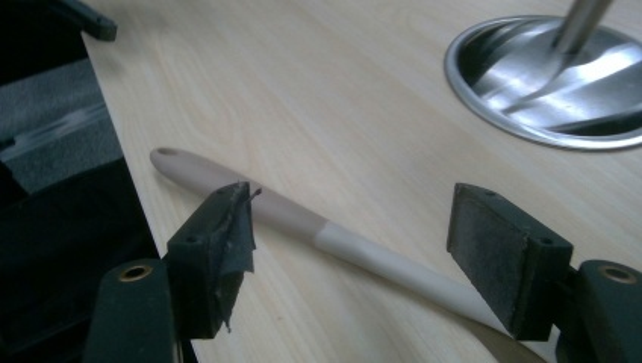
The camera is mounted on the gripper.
distance from camera to the spot at pixel x=317, y=254: 6.6 inches
distance from camera to the spot at pixel x=271, y=176: 7.8 inches
distance from camera to the spot at pixel x=273, y=286: 6.3 inches
distance from camera to the spot at pixel x=134, y=250: 12.0 inches
distance from camera to the spot at pixel x=35, y=271: 11.4 inches
distance from camera to the spot at pixel x=341, y=344: 5.7 inches
camera depth of the spot at pixel x=580, y=250: 6.2 inches
Distance (the spot at pixel x=317, y=254, the spot at pixel x=134, y=250): 8.7 inches
